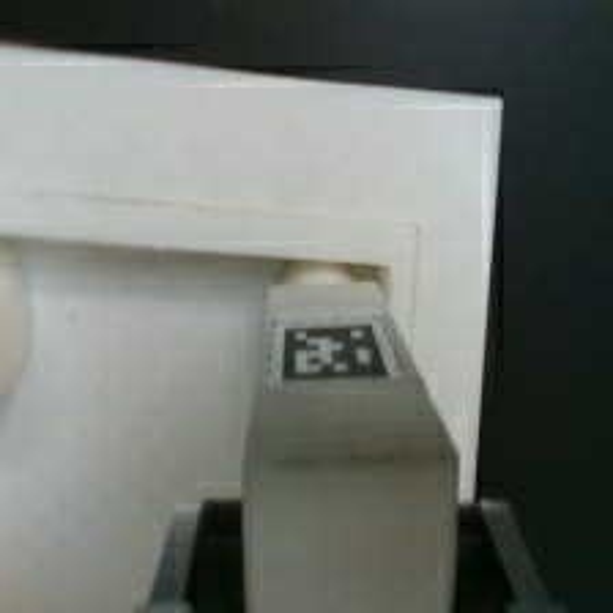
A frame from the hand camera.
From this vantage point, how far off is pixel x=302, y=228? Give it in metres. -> approx. 0.119 m
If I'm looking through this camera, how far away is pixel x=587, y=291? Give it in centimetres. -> approx. 15.1 cm
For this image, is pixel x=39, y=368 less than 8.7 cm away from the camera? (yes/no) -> no
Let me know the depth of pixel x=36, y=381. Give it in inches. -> approx. 5.9 in
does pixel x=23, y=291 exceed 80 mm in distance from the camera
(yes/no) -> yes
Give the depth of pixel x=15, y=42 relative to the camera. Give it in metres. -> approx. 0.138 m
